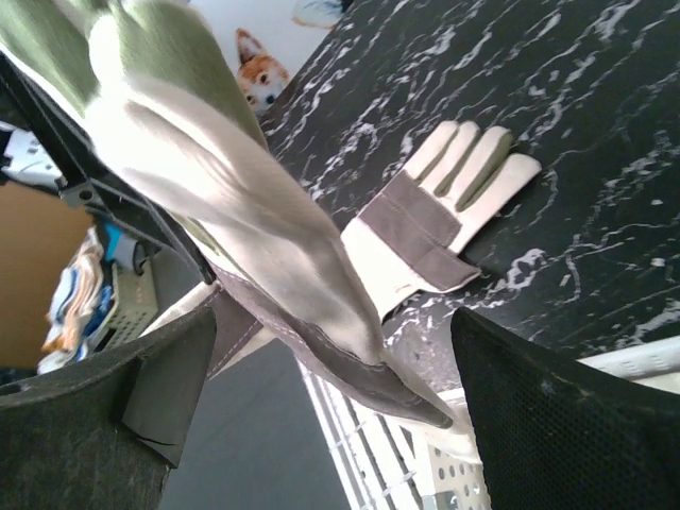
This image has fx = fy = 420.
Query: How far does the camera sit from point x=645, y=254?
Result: about 12.5 inches
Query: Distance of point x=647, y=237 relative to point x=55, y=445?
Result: about 15.1 inches
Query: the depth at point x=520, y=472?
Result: about 3.6 inches
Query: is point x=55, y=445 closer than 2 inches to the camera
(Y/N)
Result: N
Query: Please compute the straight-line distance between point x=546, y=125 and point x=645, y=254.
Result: about 6.1 inches
